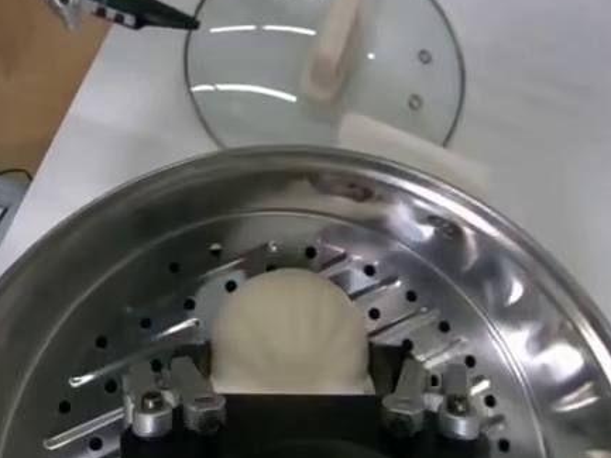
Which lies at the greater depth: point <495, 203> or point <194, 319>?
point <495, 203>

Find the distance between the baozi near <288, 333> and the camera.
roughly 22.6 centimeters

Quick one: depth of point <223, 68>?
roughly 46.0 centimeters

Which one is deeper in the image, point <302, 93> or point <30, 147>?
point <30, 147>

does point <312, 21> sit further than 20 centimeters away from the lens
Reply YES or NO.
YES

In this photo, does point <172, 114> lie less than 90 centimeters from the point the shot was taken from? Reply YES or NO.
YES

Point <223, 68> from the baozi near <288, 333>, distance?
roughly 32.2 centimeters

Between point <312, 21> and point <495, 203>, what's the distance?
roughly 25.9 centimeters

